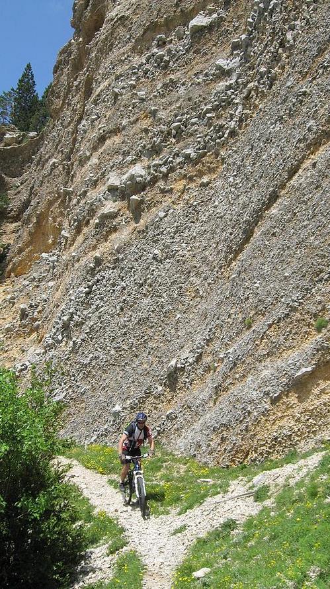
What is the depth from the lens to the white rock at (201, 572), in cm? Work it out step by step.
Edge pixels: (193, 577), (210, 568)
True span across the line of sight ≈ 30.2 cm
Apparent span = sqrt((210 - 193)^2 + (577 - 568)^2) = 19 px
Focal length ≈ 560 px
Depth = focal length * true span / apparent span = 560 * 30.2 / 19 = 890.1 cm
